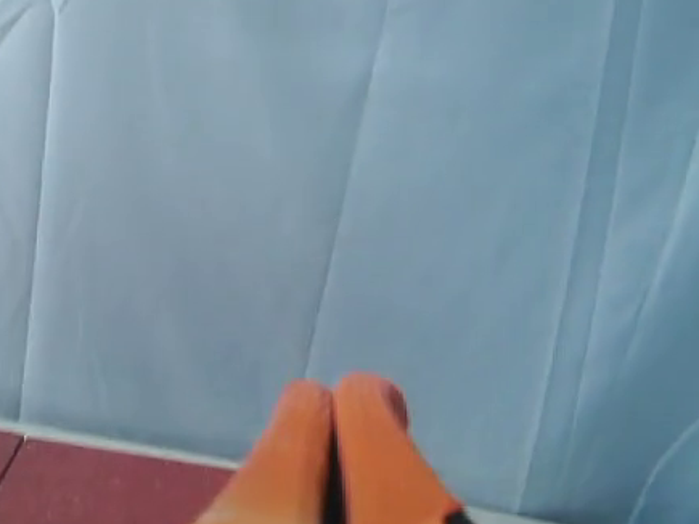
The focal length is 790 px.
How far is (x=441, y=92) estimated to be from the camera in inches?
23.39

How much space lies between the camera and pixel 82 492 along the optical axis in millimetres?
574

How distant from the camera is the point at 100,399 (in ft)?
2.321

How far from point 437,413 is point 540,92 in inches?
11.61

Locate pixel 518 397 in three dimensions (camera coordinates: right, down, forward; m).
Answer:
(0.148, 0.119, 0.704)

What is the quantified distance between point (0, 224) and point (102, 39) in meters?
0.178

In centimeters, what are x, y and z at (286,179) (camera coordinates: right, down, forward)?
(-5.0, -6.6, 62.3)

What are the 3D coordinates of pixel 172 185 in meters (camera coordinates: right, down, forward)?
(-0.140, -0.061, 0.625)

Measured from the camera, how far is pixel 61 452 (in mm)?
607

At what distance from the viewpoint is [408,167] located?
24.36 inches

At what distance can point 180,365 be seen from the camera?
0.693m

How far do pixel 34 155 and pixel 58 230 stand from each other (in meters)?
0.064

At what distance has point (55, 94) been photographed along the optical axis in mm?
596

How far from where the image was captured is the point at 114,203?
632mm

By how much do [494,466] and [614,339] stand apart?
0.532 ft

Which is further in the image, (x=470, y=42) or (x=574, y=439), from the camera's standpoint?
(x=574, y=439)

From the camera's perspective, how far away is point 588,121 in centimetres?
60.3

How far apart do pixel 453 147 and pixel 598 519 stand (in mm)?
390

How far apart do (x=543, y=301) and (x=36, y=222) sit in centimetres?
42.1

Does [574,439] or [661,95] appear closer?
[661,95]
